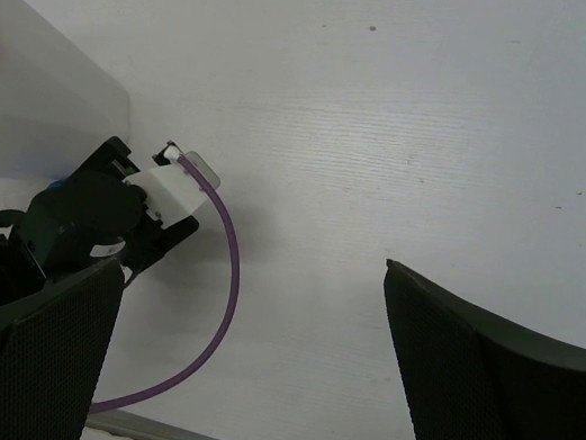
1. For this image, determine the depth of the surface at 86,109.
47.0cm.
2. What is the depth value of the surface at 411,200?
46.4cm.
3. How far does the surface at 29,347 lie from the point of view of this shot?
9.0cm.
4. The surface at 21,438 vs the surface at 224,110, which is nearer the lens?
The surface at 21,438.
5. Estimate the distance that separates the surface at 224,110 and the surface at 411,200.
24.2cm.
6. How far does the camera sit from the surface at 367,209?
47.5cm.
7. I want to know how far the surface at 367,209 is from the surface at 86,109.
32.5cm.
